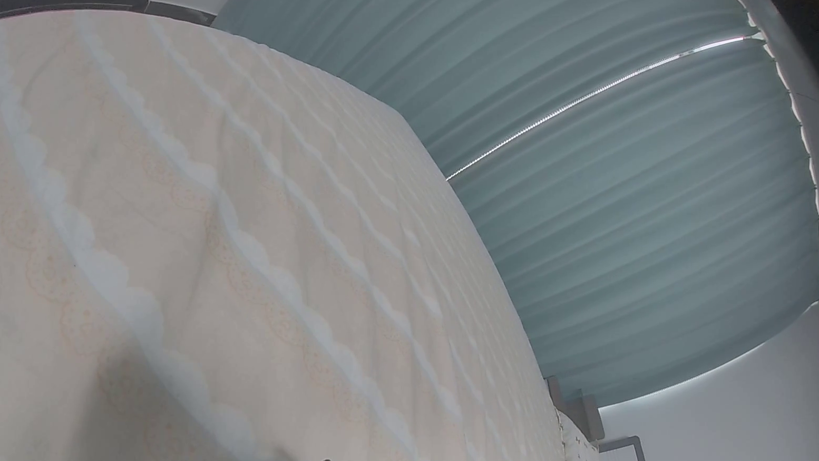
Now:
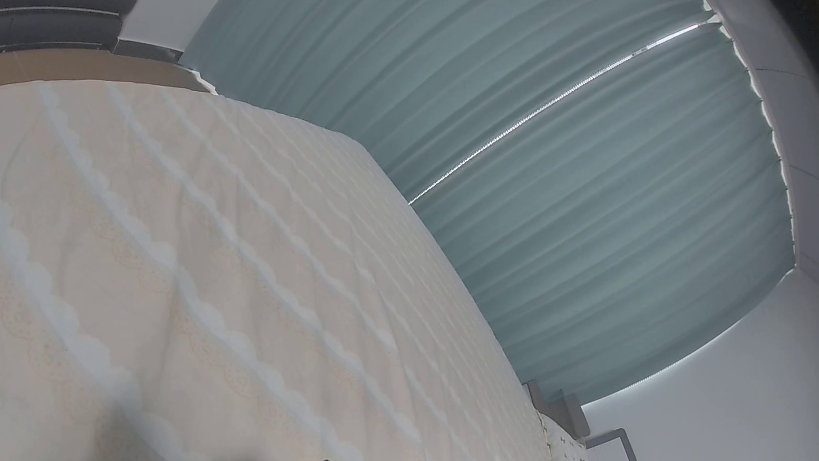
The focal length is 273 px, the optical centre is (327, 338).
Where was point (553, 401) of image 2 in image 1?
[571, 399]
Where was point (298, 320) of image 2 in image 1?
[346, 269]
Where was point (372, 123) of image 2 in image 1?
[412, 96]
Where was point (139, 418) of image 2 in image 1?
[158, 354]
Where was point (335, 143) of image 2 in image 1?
[377, 108]
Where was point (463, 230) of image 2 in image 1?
[499, 213]
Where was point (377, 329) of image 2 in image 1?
[423, 294]
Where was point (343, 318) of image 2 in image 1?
[391, 276]
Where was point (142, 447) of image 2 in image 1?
[159, 392]
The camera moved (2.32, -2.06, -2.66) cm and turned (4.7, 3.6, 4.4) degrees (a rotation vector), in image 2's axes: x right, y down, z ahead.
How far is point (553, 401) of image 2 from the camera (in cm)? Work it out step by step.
Match in image 1: (571, 399)
Lens distortion: too large to triangulate
Depth ~ 155.4 cm
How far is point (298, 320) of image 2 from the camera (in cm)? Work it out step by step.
Match in image 1: (346, 269)
Lens distortion: small
Without the rotation = (346, 269) rotated by (-4.7, -3.6, -4.4) degrees = (324, 292)
Disparity in y = 292 - 320 = -28 px
Pixels from centre = 292 - 338 = -46 px
Depth = (focal length * move down - pixels from centre * move ahead) / disparity = (273 * (-2.06) - (-46) * (-2.66)) / (-28) = (-562.38 - 122.36) / (-28) = -684.74 / (-28) = 24.5 cm
